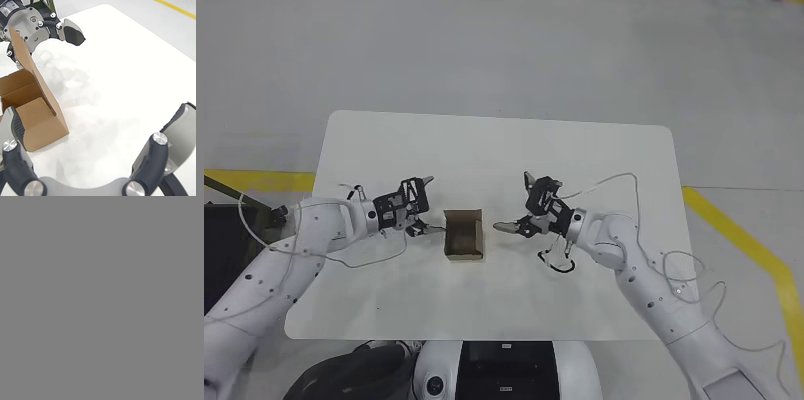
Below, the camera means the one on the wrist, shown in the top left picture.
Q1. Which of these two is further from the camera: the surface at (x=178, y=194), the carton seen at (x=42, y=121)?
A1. The carton seen at (x=42, y=121)

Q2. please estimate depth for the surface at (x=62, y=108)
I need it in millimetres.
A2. 292 mm

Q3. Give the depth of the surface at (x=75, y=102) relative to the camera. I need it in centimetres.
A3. 29.8 cm

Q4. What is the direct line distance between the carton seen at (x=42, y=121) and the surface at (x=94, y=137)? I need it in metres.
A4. 0.102 m

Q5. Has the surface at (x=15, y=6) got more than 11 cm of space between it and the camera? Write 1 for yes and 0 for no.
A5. 1

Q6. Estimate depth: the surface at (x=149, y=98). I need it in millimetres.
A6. 288 mm

